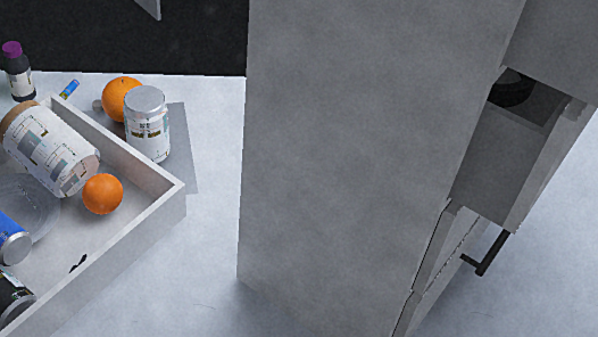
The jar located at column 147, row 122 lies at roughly 39.8 in from the camera.
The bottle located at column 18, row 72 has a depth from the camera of 43.4 in.
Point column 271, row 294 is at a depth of 36.8 in.
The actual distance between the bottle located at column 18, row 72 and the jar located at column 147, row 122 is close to 10.9 in.
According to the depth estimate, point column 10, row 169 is 41.4 in from the camera.
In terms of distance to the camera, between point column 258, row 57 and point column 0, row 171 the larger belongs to point column 0, row 171.
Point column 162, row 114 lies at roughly 40.3 in from the camera.
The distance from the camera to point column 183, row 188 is 38.4 in.
